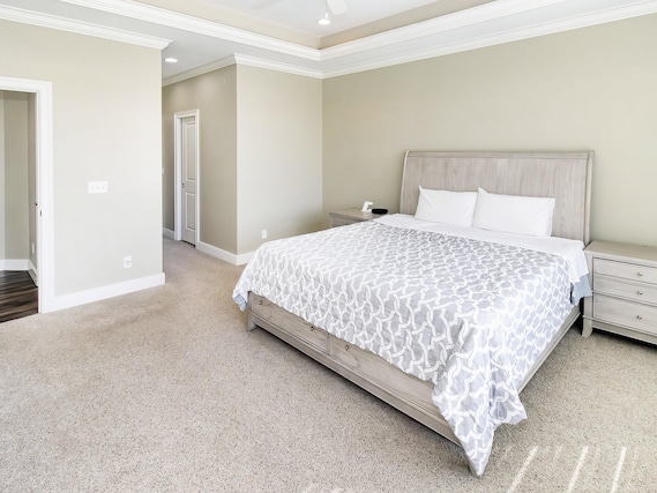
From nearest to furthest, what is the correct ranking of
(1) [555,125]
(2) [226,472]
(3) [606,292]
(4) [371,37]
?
1. (2) [226,472]
2. (3) [606,292]
3. (1) [555,125]
4. (4) [371,37]

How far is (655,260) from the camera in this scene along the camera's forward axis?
2.86 m

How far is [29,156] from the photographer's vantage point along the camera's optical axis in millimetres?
4857

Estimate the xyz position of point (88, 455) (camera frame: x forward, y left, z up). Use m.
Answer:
(2.04, 1.17, -1.02)

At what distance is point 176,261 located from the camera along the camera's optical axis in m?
5.69

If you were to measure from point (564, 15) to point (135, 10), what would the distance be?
3660mm

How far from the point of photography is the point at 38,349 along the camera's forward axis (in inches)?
124

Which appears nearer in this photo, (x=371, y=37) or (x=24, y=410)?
(x=24, y=410)

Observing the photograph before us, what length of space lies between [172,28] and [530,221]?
3760 millimetres

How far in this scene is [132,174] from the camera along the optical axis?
4349mm

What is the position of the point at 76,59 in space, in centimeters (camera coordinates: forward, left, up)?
(382, 228, 170)

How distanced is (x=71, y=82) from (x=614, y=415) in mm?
4904

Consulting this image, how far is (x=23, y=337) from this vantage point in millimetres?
3351

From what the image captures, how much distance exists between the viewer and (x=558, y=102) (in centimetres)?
368

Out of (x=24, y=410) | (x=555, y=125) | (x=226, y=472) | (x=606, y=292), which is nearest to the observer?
(x=226, y=472)

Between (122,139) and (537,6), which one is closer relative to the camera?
(537,6)

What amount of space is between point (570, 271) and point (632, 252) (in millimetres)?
648

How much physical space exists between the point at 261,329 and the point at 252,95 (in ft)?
10.5

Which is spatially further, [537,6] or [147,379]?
[537,6]

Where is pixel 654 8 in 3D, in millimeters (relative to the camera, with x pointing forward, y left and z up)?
(3087, -2533, 1850)

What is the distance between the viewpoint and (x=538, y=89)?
379 cm

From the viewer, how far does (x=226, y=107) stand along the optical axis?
17.5 feet

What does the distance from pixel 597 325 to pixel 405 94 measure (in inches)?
128
